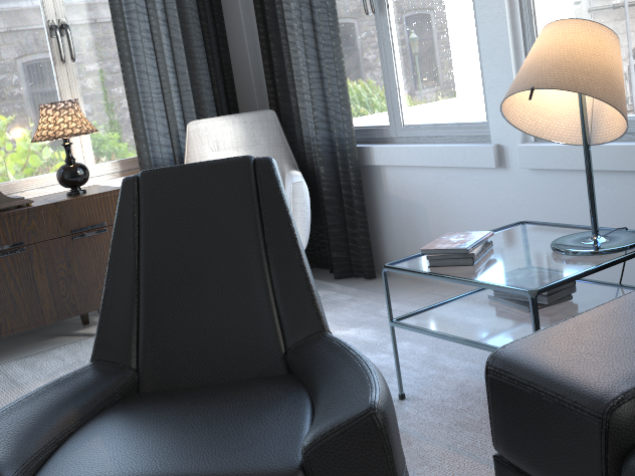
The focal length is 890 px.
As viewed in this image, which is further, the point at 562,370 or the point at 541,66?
the point at 541,66

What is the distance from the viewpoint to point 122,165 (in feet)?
14.0

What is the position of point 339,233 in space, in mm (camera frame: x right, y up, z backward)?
(100, 22, -4112)

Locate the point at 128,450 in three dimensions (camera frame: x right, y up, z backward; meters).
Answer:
(-0.35, -0.39, -1.65)

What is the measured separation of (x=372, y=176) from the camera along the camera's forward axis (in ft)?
13.2

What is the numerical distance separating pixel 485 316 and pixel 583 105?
0.64m

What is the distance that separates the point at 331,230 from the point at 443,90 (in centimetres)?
89

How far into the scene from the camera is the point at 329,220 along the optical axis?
4.11 meters

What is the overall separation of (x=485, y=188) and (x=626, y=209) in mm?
650

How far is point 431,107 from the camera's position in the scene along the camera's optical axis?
3.68m

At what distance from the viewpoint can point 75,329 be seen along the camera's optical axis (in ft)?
13.2

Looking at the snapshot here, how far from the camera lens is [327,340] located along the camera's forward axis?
1915mm

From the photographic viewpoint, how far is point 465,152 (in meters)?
3.43

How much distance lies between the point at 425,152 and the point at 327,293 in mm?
782

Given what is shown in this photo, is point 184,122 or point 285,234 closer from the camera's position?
point 285,234

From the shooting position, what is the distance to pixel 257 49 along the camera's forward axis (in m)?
4.61

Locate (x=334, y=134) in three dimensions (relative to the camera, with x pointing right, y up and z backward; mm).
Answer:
(76, 474, -4038)

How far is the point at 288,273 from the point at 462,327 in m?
0.65

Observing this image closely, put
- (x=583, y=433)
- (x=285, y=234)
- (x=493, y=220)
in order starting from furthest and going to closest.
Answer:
(x=493, y=220) > (x=285, y=234) > (x=583, y=433)

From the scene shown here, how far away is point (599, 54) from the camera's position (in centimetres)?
216

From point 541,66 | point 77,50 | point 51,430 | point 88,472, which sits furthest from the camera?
point 77,50

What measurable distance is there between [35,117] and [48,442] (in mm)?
2628

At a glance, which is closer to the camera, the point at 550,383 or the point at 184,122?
the point at 550,383
